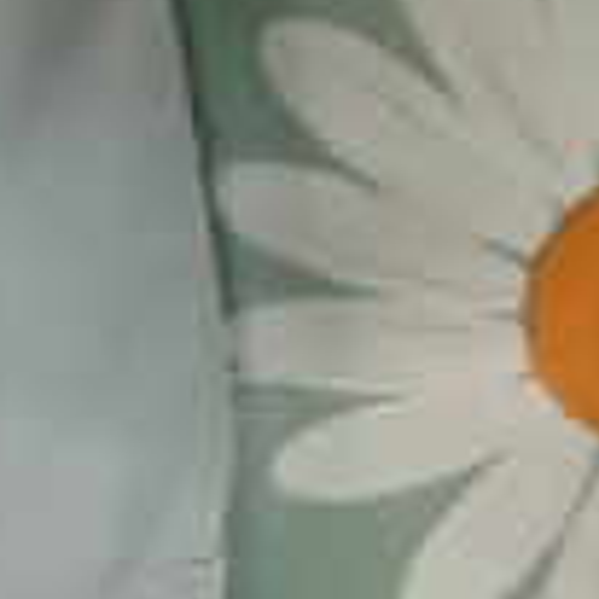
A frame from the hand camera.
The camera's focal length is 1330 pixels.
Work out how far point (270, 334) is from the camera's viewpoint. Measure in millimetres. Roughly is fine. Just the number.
185
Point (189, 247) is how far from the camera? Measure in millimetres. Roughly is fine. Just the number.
183
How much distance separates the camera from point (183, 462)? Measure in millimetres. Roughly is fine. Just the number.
196
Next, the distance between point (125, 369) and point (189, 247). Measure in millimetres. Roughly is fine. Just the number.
22
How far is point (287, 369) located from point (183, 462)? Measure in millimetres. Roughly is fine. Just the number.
23
